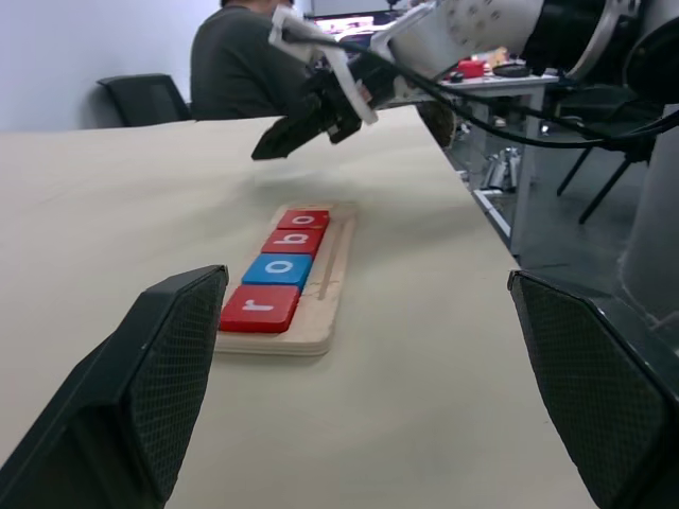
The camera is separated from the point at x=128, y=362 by 6 centimetres.
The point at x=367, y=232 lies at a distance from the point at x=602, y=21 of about 21 centimetres.
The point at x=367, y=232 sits 28 centimetres from the camera.
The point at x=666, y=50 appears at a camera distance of 25 centimetres.
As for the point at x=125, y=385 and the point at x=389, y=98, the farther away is the point at x=389, y=98.
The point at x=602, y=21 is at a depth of 27 centimetres.
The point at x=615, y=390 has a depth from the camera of 6 centimetres.
